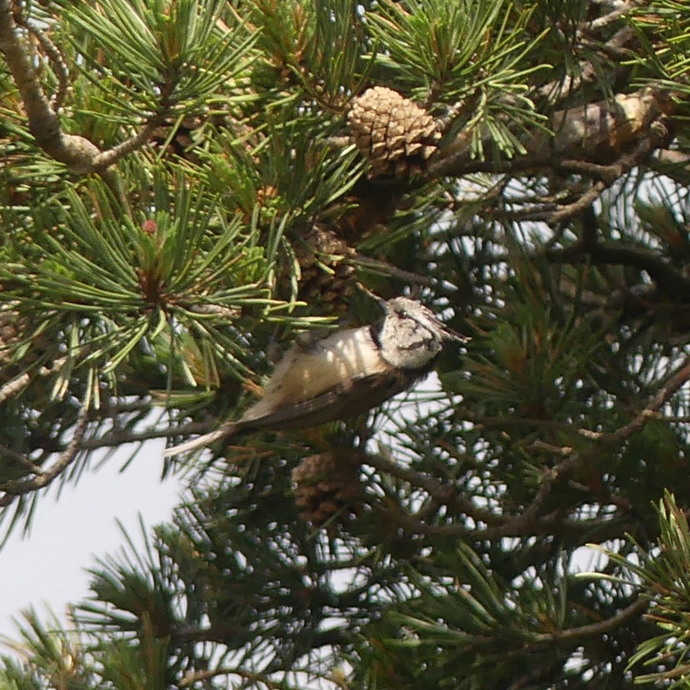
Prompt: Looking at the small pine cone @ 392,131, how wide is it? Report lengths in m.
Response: 0.030

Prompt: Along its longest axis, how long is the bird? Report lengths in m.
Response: 0.117

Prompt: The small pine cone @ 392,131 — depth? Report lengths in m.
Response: 0.593

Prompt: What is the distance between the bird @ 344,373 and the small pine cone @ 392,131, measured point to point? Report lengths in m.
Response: 0.162

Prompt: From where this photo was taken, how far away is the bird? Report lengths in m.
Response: 0.735

